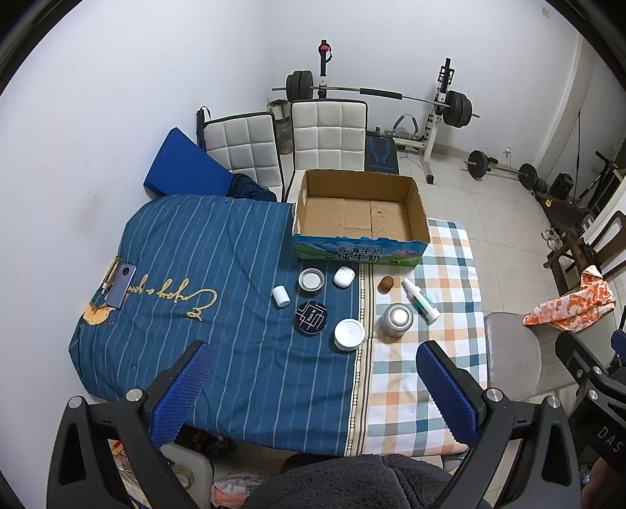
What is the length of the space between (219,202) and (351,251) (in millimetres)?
467

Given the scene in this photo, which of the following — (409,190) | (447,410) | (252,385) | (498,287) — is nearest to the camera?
(447,410)

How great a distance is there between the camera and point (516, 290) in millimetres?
1291

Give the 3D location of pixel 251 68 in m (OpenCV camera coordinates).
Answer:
(-0.433, -1.330, 1.361)

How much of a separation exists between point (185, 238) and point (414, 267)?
663 millimetres

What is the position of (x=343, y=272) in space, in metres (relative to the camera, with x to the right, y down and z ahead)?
(0.075, 0.043, 0.599)

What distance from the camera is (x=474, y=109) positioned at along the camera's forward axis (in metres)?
1.64

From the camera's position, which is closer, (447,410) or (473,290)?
(447,410)

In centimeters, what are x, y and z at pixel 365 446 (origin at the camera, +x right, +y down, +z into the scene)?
(10.5, 38.3, 37.9)

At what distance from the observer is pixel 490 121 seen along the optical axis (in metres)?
1.68

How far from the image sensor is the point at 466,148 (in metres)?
2.02

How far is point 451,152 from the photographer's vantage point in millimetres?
2112

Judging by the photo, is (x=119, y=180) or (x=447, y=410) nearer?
(x=447, y=410)

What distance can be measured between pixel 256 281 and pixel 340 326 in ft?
0.79

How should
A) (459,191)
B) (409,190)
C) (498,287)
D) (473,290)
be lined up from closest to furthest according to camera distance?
(473,290), (409,190), (498,287), (459,191)

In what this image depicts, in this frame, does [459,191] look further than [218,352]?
Yes

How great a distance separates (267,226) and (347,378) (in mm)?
461

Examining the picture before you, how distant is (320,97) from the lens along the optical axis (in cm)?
169.9

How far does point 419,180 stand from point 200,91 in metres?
1.75

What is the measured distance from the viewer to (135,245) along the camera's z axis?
64.9 cm

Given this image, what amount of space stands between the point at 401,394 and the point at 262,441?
309 millimetres

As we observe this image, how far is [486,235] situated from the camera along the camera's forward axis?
156.0 centimetres

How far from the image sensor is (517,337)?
2.397 feet
